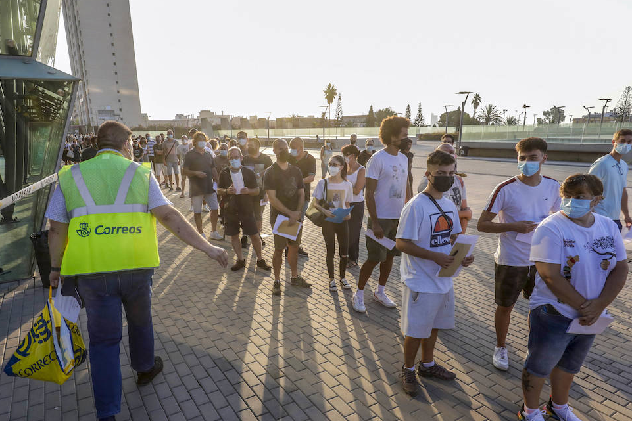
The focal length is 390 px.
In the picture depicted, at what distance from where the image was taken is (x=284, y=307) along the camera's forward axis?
5.13 m

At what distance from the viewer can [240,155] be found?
6.37 meters

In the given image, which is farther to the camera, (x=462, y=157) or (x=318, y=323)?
(x=462, y=157)

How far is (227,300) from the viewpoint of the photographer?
17.6 feet

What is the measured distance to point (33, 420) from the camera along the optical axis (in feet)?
9.74

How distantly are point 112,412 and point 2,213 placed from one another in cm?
694

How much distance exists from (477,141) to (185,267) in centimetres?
3476

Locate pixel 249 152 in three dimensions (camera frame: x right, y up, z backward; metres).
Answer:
(-1.29, 1.08, -7.43)

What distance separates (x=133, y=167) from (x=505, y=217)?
325cm

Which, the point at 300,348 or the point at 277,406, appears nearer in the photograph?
the point at 277,406

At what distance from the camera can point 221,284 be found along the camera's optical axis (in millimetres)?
5943

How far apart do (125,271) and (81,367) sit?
1.78 meters

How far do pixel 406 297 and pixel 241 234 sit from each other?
6.31 metres

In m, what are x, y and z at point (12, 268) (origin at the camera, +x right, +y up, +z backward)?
(-4.93, -0.96, -6.06)

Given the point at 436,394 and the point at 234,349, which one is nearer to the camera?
the point at 436,394

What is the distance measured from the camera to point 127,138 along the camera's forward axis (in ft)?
9.90

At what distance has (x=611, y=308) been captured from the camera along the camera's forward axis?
199 inches

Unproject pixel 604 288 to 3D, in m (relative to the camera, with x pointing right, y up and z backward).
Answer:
(1.86, -0.52, -2.58)

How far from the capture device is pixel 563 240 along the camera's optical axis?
2590 mm

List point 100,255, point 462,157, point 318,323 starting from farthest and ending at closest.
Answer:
point 462,157, point 318,323, point 100,255

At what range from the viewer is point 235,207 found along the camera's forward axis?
6.38 m

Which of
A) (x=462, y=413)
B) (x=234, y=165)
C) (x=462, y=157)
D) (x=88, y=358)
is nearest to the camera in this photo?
(x=462, y=413)

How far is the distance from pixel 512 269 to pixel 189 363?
3253 mm
